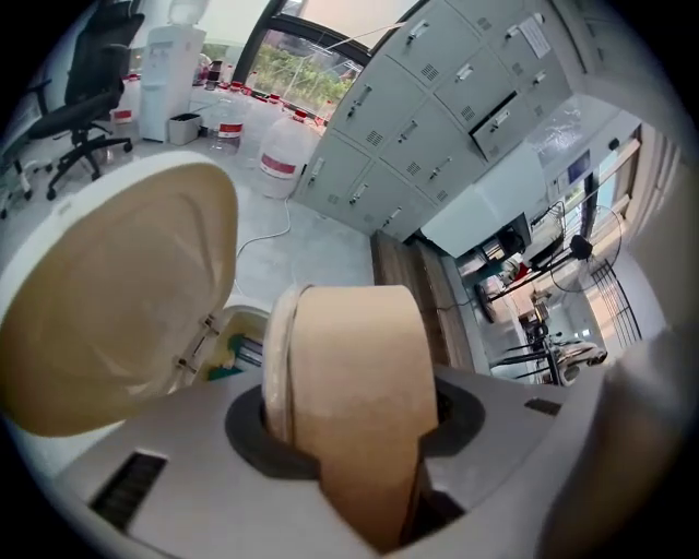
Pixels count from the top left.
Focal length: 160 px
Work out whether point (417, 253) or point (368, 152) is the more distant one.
point (417, 253)
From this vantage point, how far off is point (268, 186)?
84.8 cm
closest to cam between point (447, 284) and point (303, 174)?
point (303, 174)
